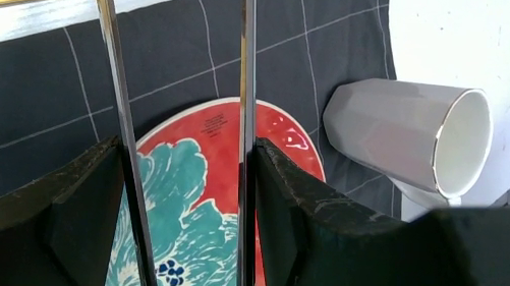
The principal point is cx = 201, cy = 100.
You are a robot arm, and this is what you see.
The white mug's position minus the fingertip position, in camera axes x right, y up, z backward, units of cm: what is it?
(16.1, -0.7, -12.8)
